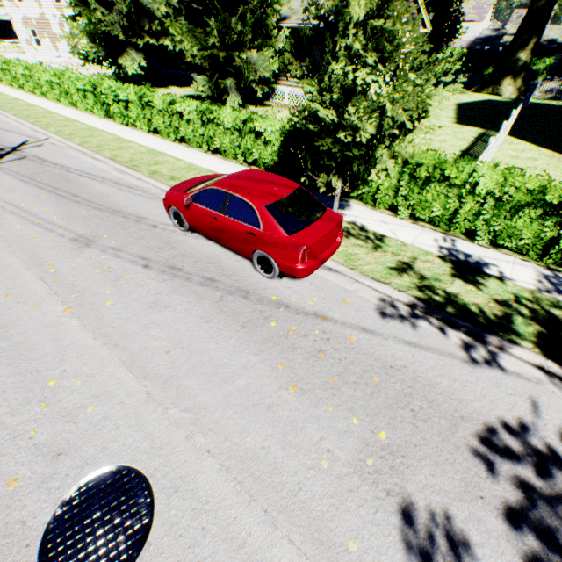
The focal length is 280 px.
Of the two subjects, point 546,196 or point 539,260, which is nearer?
point 546,196

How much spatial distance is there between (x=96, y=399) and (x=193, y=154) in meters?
10.7

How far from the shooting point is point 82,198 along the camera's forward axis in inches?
350

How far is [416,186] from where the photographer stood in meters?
7.84

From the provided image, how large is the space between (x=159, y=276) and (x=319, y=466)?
484 cm

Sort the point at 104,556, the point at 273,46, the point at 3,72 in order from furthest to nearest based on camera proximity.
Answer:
the point at 3,72, the point at 273,46, the point at 104,556

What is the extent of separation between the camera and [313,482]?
11.4 feet

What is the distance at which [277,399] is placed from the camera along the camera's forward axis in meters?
4.24

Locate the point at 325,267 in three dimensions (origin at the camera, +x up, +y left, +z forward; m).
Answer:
(0.32, -1.06, 6.69)

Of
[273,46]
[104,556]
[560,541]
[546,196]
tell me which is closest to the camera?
[104,556]

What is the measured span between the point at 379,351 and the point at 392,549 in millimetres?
2584

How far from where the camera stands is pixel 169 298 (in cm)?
576

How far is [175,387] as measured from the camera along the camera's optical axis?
434 cm

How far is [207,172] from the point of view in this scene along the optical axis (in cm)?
1054

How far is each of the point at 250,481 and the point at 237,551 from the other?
63cm

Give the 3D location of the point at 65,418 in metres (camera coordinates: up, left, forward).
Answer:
(-1.93, 3.03, 3.96)

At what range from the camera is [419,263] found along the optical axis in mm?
6699

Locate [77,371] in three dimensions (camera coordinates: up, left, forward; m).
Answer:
(-1.44, 3.26, 4.50)

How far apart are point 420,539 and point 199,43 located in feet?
72.9

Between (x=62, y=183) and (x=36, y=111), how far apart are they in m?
12.1

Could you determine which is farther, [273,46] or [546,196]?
[273,46]

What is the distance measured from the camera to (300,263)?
5559 mm

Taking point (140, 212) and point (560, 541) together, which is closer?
point (560, 541)
